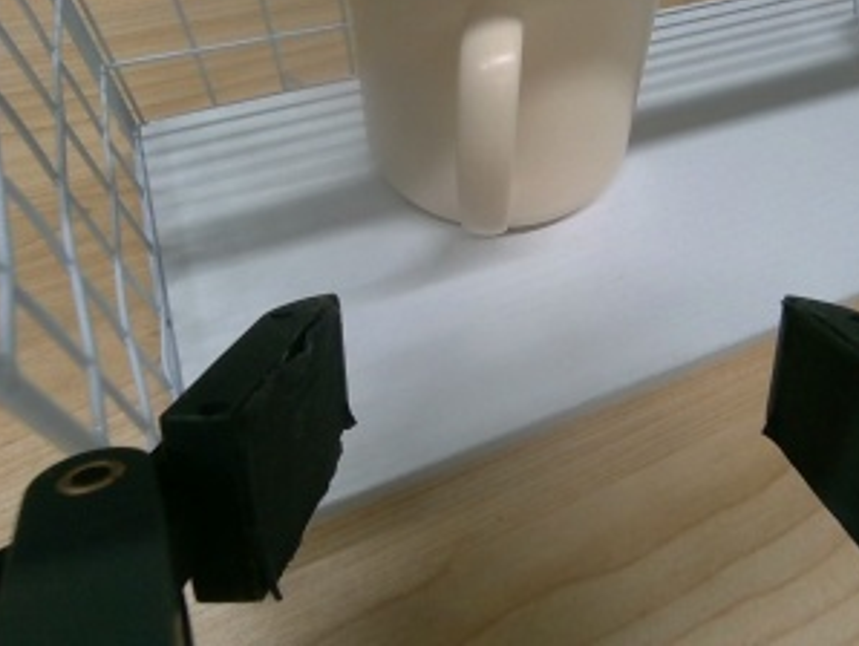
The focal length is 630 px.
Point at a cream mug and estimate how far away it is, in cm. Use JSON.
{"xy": [511, 85], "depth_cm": 11.8}
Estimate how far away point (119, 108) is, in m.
0.212
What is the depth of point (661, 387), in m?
0.186
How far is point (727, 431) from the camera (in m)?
0.178
